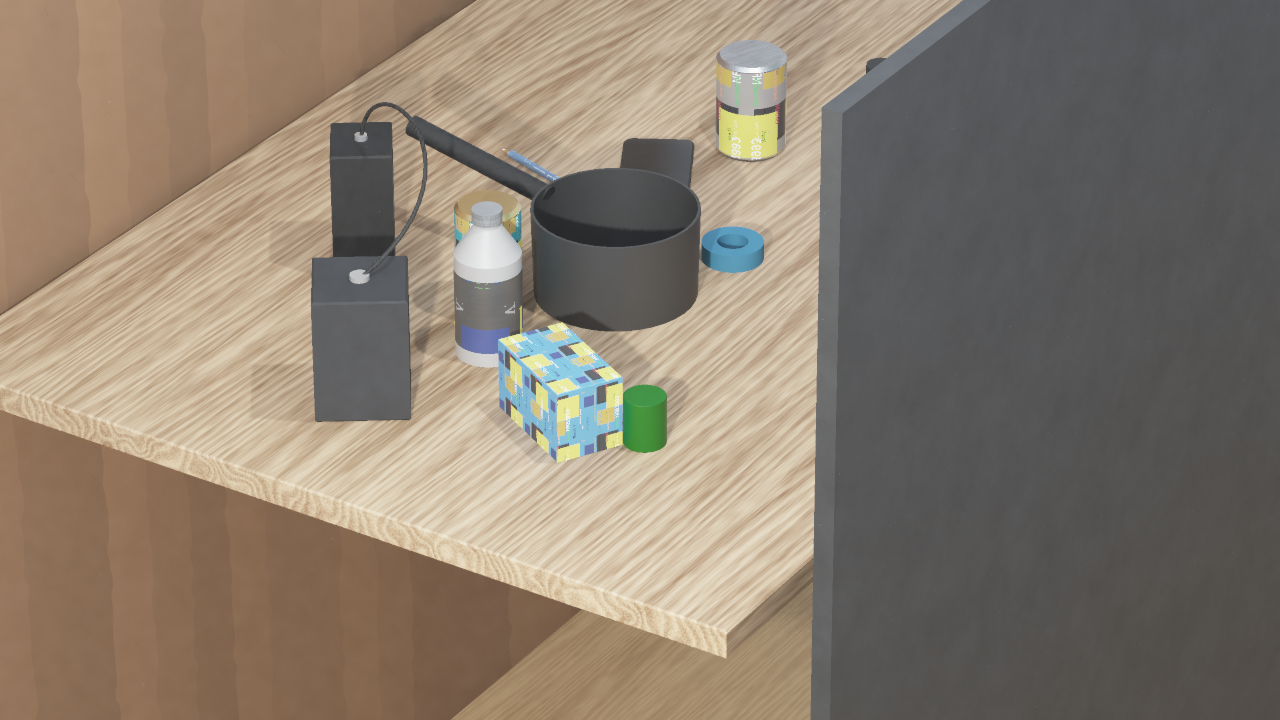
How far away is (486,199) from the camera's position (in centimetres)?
506.2

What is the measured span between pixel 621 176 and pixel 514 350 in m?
0.348

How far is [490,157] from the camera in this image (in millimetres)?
5171

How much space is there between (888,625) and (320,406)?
63.7 centimetres

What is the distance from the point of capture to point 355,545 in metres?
5.850

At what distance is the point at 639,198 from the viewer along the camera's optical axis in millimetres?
5187

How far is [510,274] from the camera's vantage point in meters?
4.977

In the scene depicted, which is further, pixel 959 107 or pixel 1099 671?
pixel 1099 671

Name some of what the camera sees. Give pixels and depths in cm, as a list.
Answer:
- box (560, 392): 482.6 cm

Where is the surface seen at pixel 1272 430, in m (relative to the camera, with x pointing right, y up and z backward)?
(0.653, -0.073, -5.310)

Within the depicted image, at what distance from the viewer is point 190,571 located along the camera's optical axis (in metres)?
5.564

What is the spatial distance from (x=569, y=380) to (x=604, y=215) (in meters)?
0.391

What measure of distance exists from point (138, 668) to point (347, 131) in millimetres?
720

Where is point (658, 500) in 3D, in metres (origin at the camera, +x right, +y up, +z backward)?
(0.017, -0.131, -4.802)

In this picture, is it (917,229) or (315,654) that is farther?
(315,654)

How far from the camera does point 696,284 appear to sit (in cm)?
512.5

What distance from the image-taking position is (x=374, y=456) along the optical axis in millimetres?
4872
